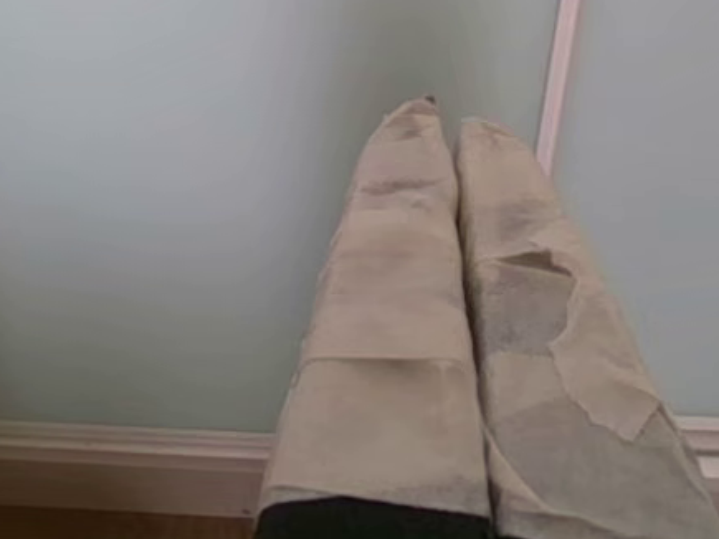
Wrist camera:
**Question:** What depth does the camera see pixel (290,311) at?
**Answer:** 81.7 cm

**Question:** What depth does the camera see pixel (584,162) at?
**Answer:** 72.9 cm

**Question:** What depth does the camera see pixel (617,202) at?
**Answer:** 75.1 cm

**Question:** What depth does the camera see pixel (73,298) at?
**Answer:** 81.8 cm

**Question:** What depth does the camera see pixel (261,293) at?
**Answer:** 80.9 cm

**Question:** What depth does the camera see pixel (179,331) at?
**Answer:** 83.5 cm

